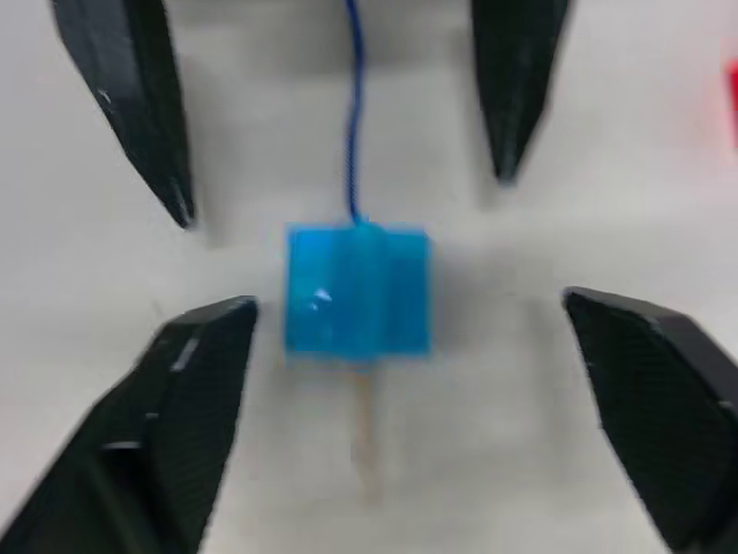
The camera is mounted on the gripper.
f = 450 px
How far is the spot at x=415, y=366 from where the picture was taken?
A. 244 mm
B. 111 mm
B
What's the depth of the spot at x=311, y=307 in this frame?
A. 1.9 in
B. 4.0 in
B
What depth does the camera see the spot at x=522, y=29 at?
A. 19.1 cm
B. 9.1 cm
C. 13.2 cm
B
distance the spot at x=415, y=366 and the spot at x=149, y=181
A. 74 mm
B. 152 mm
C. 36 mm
A
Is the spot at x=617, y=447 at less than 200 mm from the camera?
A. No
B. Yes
B
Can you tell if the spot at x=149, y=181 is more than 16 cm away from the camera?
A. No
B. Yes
A
